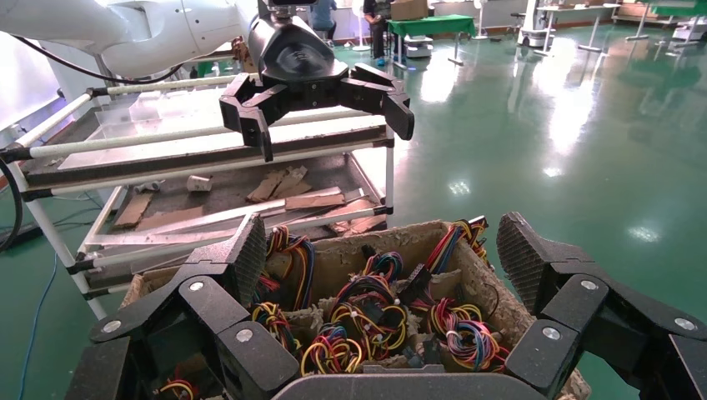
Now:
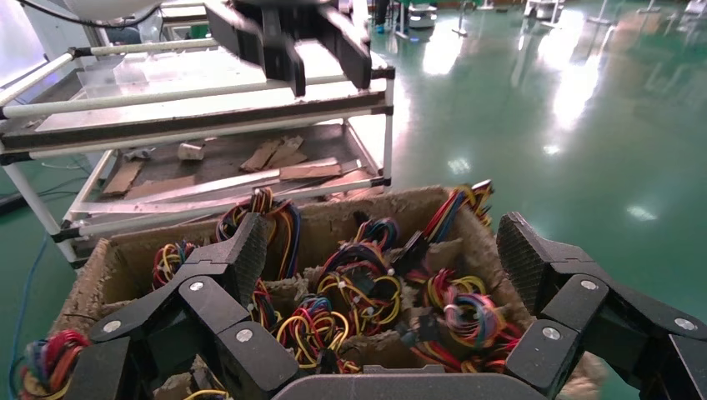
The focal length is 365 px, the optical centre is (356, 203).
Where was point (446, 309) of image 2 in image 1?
[448, 335]
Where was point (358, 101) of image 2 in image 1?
[361, 134]
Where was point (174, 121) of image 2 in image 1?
[187, 157]
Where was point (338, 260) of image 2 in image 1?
[349, 291]
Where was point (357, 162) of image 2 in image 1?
[360, 190]
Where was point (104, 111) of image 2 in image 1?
[121, 149]
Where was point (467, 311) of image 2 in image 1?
[466, 336]
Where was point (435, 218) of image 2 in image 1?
[436, 251]
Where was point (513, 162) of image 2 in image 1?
[513, 187]
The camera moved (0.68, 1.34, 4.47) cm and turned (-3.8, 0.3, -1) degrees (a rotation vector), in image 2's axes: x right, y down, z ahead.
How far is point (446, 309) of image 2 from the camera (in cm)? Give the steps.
In image 1: (448, 335)
Lens distortion: small
Without the rotation = (448, 335) rotated by (3.8, -0.3, 1) degrees = (442, 310)
Shift in x = 442 − 446 = -4 px, too small to triangulate
Depth ≈ 31.9 cm
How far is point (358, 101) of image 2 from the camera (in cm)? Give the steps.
In image 1: (361, 134)
Lens distortion: small
Without the rotation = (361, 134) rotated by (3.8, -0.3, 1) degrees = (361, 109)
Shift in y = 109 − 101 = 8 px, too small to triangulate
Depth ≈ 110.3 cm
